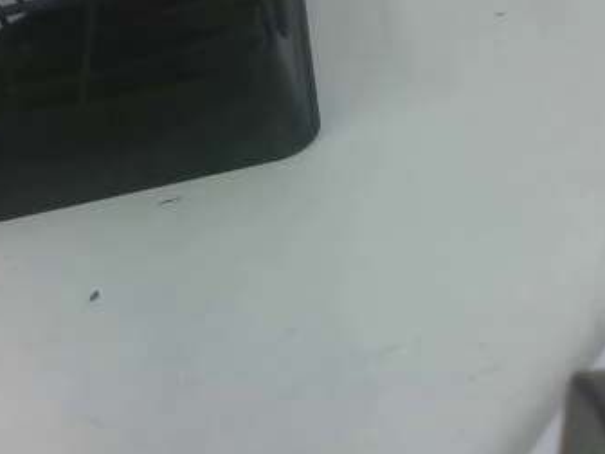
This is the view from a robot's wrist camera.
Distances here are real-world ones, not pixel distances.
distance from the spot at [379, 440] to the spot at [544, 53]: 7 in.
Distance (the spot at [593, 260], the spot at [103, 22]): 8 in.
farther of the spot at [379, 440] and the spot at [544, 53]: The spot at [544, 53].
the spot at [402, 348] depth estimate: 12 in.
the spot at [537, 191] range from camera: 13 in.
